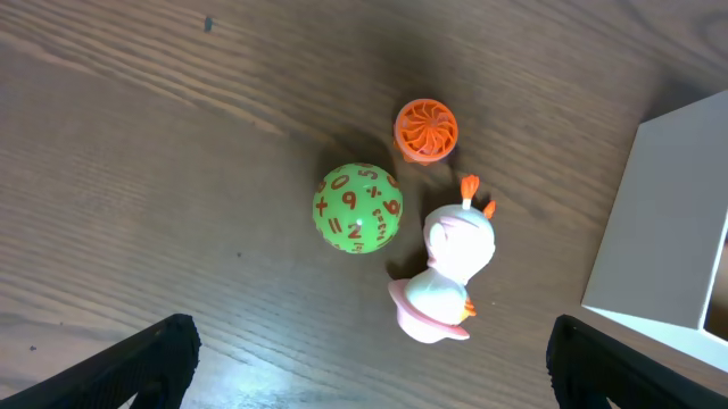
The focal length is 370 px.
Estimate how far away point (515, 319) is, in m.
0.313
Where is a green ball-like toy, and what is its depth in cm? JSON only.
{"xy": [357, 198], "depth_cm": 24.2}
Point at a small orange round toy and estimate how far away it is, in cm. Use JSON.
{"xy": [425, 125], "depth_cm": 29.6}
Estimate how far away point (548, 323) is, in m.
0.316
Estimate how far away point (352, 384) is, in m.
0.290
